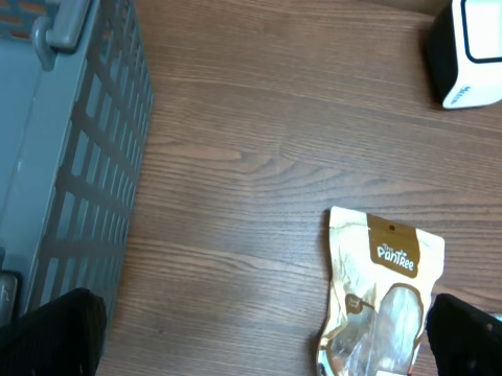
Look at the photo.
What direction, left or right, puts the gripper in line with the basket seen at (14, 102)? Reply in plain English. In the photo, the basket seen at (14, 102) is found to the left of the gripper.
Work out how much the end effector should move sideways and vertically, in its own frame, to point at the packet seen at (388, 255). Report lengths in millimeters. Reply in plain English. In the gripper's own frame, pointing the fingers straight at the packet seen at (388, 255) calls for a shift of 137mm right and 157mm down.
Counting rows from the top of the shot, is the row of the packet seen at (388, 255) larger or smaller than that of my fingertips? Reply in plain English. The row number is smaller for the packet seen at (388, 255).
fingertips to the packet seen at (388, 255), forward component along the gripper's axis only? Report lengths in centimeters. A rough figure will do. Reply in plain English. The axial distance from the jaws to the packet seen at (388, 255) is 23cm.
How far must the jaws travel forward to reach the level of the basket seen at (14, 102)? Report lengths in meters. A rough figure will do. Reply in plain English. The fingertips would draw level with the basket seen at (14, 102) after a forward move of 0.32m.
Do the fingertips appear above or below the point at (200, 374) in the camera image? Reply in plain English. The fingertips appear above the point at (200, 374) in the camera image.
